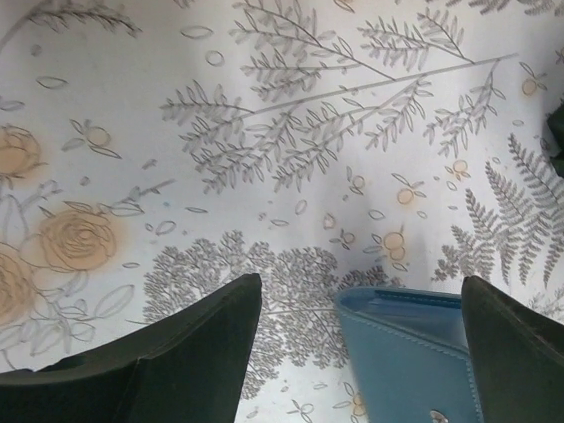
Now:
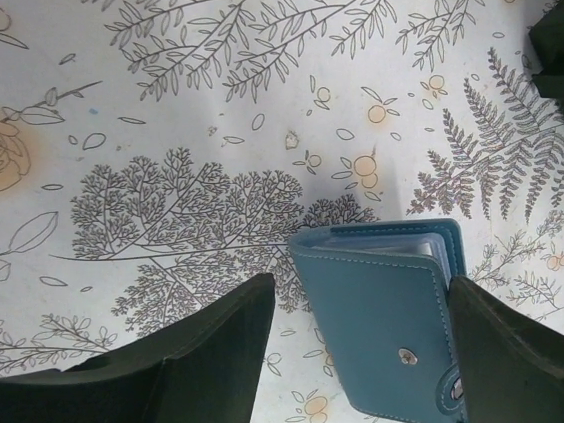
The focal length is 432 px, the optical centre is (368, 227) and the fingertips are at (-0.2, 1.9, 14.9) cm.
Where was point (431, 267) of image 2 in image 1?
[460, 347]
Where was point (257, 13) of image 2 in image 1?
[303, 118]
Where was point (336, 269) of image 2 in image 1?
[370, 331]
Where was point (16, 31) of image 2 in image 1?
[113, 145]
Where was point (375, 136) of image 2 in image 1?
[403, 215]
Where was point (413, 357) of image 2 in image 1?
[444, 419]
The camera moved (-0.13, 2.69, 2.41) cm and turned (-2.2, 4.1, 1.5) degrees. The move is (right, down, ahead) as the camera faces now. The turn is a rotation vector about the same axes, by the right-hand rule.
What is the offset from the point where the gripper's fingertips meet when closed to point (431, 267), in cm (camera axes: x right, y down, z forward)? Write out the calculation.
Same point in image 1: (460, 347)
Lens distortion: small
Without the rotation = (460, 347) rotated by (2.2, -4.1, -1.5) degrees = (430, 326)
Shift in y = 326 - 267 = 59 px
Pixels from centre = 326 - 227 = 99 px
Depth = (focal length * move down - pixels from centre * move ahead) / shift = (432 * 2.69 - 99 * 2.41) / 59 = (1162.08 - 238.59) / 59 = 923.49 / 59 = 15.7 cm
Right of the camera = (x - centre x) * depth / focal length = (431 - 368) * 15.7 / 432 = 2.3 cm
Down from the camera = (y - centre y) * depth / focal length = (267 - 227) * 15.7 / 432 = 1.5 cm
Offset = (right, down, depth) - fingertips = (2.3, 1.5, 15.7) - (-0.2, 1.9, 14.9) = (2.5, -0.4, 0.8) cm
Between the fingers? maybe
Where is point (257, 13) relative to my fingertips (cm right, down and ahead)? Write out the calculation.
Same point in image 1: (303, 118)
Lens distortion: small
Without the rotation = (303, 118) rotated by (2.2, -4.1, -1.5) degrees = (267, 101)
Shift in y = 101 - 13 = 88 px
Pixels from centre = 101 - 227 = -126 px
Depth = (focal length * move down - pixels from centre * move ahead) / shift = (432 * 2.69 - (-126) * 2.41) / 88 = (1162.08 - (-303.66)) / 88 = 1465.74 / 88 = 16.7 cm
Right of the camera = (x - centre x) * depth / focal length = (257 - 368) * 16.7 / 432 = -4.3 cm
Down from the camera = (y - centre y) * depth / focal length = (13 - 227) * 16.7 / 432 = -8.3 cm
Offset = (right, down, depth) - fingertips = (-4.3, -8.3, 16.7) - (-0.2, 1.9, 14.9) = (-4.1, -10.2, 1.8) cm
Between the fingers? no
